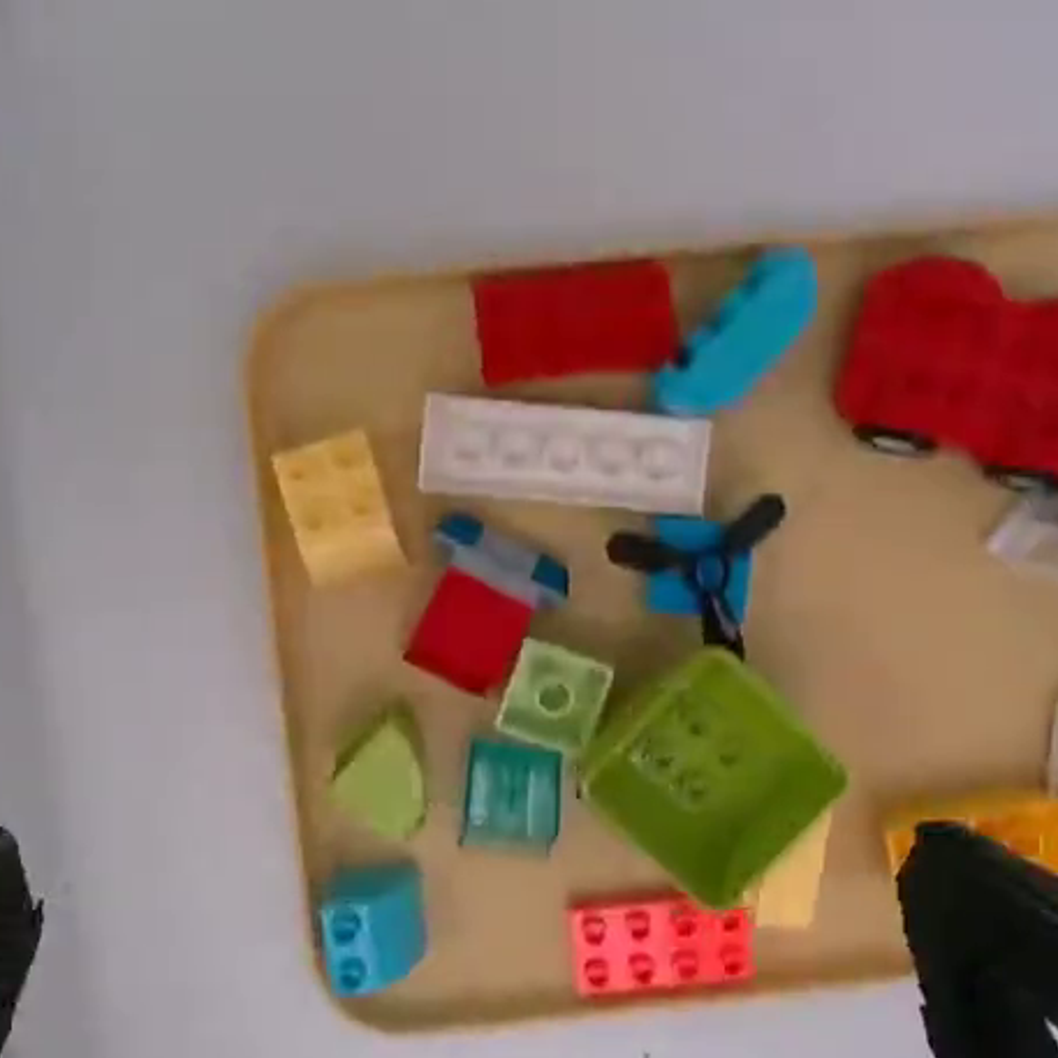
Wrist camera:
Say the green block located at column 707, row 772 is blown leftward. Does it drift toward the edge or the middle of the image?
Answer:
The middle
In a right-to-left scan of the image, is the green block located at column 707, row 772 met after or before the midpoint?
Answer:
Before
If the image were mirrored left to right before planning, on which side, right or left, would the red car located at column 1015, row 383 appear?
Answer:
Left
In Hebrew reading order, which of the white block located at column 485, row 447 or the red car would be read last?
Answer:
The white block
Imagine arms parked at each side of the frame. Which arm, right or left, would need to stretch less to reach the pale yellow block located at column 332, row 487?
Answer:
Left
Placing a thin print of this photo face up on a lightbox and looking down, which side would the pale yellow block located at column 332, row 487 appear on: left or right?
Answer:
Left
